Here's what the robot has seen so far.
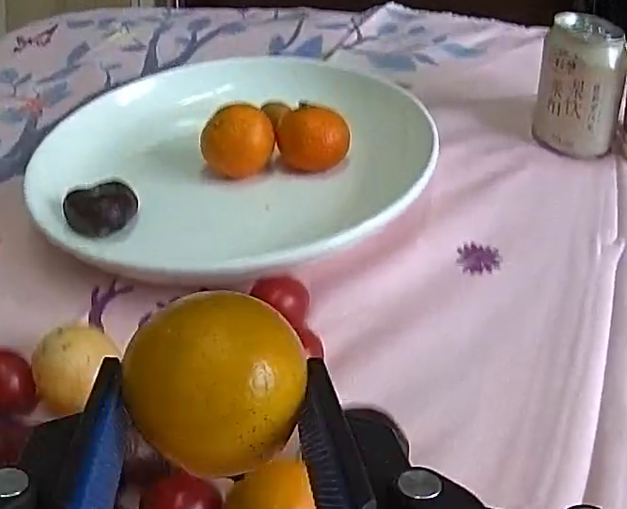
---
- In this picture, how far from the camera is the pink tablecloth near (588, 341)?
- around 262 millimetres
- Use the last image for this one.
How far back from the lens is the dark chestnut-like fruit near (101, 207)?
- around 302 millimetres
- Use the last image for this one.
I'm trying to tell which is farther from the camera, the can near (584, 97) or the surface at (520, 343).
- the can near (584, 97)
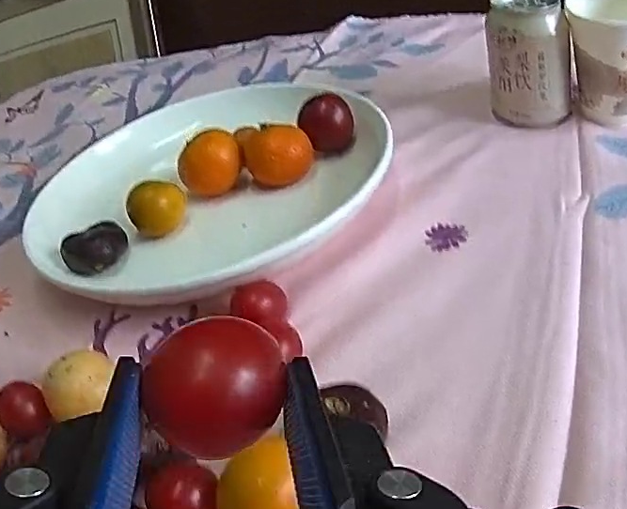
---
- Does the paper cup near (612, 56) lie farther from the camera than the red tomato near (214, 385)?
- yes
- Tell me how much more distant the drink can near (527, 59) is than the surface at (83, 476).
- around 296 millimetres
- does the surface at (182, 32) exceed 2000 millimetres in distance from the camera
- no
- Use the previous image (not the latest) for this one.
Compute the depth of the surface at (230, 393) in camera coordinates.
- around 99 millimetres
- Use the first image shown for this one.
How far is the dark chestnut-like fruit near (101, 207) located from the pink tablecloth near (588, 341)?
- around 265 millimetres
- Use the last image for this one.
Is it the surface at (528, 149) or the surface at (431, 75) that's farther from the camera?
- the surface at (431, 75)
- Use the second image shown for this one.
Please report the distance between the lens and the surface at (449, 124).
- around 426 millimetres
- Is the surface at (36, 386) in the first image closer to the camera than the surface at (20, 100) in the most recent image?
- yes
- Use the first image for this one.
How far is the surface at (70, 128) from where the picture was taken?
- around 375 millimetres
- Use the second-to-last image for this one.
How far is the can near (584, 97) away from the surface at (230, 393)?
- around 349 millimetres
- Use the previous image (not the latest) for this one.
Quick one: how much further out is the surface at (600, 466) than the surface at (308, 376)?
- around 99 millimetres
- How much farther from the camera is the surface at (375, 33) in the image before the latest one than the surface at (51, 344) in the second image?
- 237 millimetres
